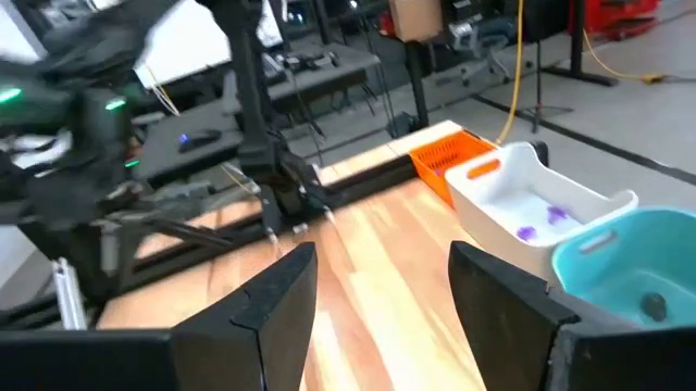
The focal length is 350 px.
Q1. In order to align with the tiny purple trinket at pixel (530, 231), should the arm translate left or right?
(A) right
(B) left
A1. A

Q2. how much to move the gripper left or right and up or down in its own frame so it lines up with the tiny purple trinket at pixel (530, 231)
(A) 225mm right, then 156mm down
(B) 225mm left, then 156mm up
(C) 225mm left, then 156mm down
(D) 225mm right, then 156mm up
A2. A

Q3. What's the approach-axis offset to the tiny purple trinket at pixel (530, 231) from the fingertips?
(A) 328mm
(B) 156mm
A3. A

